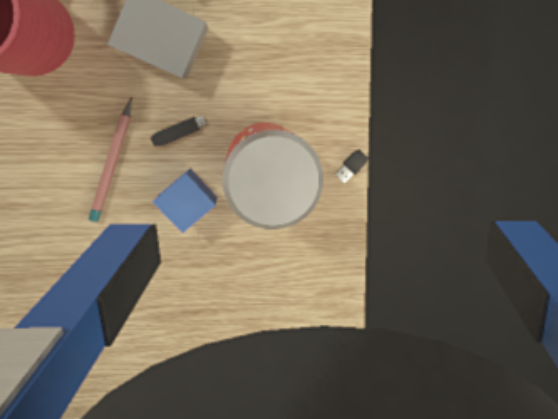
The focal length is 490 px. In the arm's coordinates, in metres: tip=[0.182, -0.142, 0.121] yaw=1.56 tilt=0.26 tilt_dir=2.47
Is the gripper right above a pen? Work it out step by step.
Pen: at (111, 163)
Where the gripper would land: (271, 152)
Offset right in the image ≈ -0.124 m
Offset up in the image ≈ -0.018 m
Image right, in the arm's axes = (cos(yaw), sin(yaw)) = (cos(1.56), sin(1.56)) = (0.011, 1.000)
Image up, in the arm's axes = (-sin(yaw), cos(yaw)) = (-1.000, 0.011)
Move = offset right * image right + offset up * image up = -0.124 * (0.011, 1.000) + (-0.018) * (-1.000, 0.011) = (0.017, -0.124) m
Target = tip + move = (0.182, -0.142) + (0.017, -0.124) = (0.199, -0.266) m
Length of the move = sqrt(0.017^2 + (-0.124)^2) = 0.125 m
Lined up (within 0.02 m)? 0.125 >= 0.02, so no
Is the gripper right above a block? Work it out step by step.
Block: at (158, 34)
Where the gripper would land: (271, 152)
Offset right in the image ≈ -0.078 m
Offset up in the image ≈ 0.083 m
Image right, in the arm's axes = (cos(yaw), sin(yaw)) = (cos(1.56), sin(1.56)) = (0.011, 1.000)
Image up, in the arm's axes = (-sin(yaw), cos(yaw)) = (-1.000, 0.011)
Move = offset right * image right + offset up * image up = -0.078 * (0.011, 1.000) + 0.083 * (-1.000, 0.011) = (-0.084, -0.077) m
Target = tip + move = (0.182, -0.142) + (-0.084, -0.077) = (0.098, -0.219) m
Length of the move = sqrt((-0.084)^2 + (-0.077)^2) = 0.114 m
Lined up (within 0.02 m)? 0.114 >= 0.02, so no
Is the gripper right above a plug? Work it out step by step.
Plug: at (178, 131)
Where the gripper would land: (271, 152)
Offset right in the image ≈ -0.070 m
Offset up in the image ≈ 0.007 m
Image right, in the arm's axes = (cos(yaw), sin(yaw)) = (cos(1.56), sin(1.56)) = (0.011, 1.000)
Image up, in the arm's axes = (-sin(yaw), cos(yaw)) = (-1.000, 0.011)
Move = offset right * image right + offset up * image up = -0.070 * (0.011, 1.000) + 0.007 * (-1.000, 0.011) = (-0.008, -0.070) m
Target = tip + move = (0.182, -0.142) + (-0.008, -0.070) = (0.174, -0.212) m
Length of the move = sqrt((-0.008)^2 + (-0.070)^2) = 0.070 m
Lined up (within 0.02 m)? 0.070 >= 0.02, so no
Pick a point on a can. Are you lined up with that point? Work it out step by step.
Can: at (272, 176)
Where the gripper would land: (271, 152)
Offset right in the image ≈ 0.001 m
Offset up in the image ≈ -0.016 m
Image right, in the arm's axes = (cos(yaw), sin(yaw)) = (cos(1.56), sin(1.56)) = (0.011, 1.000)
Image up, in the arm's axes = (-sin(yaw), cos(yaw)) = (-1.000, 0.011)
Move = offset right * image right + offset up * image up = 0.001 * (0.011, 1.000) + (-0.016) * (-1.000, 0.011) = (0.016, 0.001) m
Target = tip + move = (0.182, -0.142) + (0.016, 0.001) = (0.198, -0.141) m
Length of the move = sqrt(0.016^2 + 0.001^2) = 0.016 m
Lined up (within 0.02 m)? 0.016 < 0.02, so yes
